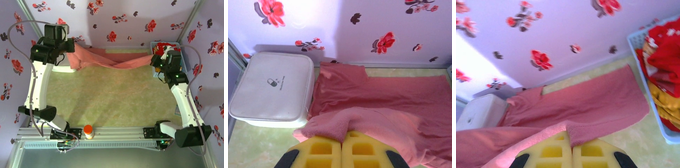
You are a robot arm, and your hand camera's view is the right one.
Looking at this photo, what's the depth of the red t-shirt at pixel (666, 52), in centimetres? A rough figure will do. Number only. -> 33
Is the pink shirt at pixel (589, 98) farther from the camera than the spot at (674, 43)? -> yes
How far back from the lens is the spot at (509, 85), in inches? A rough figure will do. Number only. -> 28
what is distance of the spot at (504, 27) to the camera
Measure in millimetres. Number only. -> 461
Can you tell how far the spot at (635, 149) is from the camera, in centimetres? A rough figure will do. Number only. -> 34
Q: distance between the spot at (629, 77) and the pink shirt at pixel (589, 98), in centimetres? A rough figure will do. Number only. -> 15
